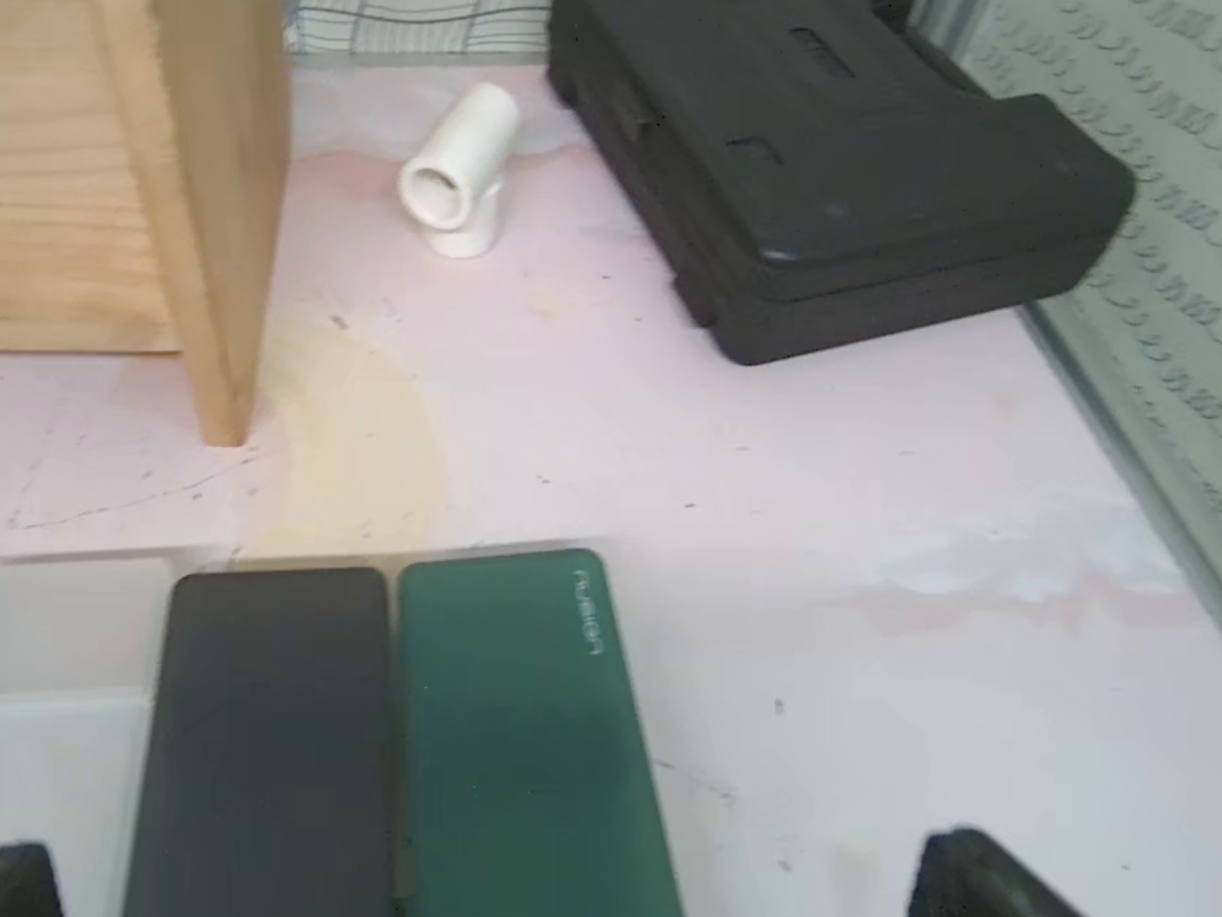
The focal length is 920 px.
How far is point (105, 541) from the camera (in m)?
0.324
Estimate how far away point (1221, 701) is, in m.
0.308
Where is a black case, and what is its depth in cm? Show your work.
Location: (273, 840)
Edge pixels: (127, 881), (396, 886)
Apparent size = √((396 − 127)² + (886 − 881)²) = 269 px
Physical size ≈ 6.8 cm
Depth = focal length × physical size ÷ apparent size = 920 × 6.8 ÷ 269 = 23.3 cm
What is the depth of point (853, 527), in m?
0.345
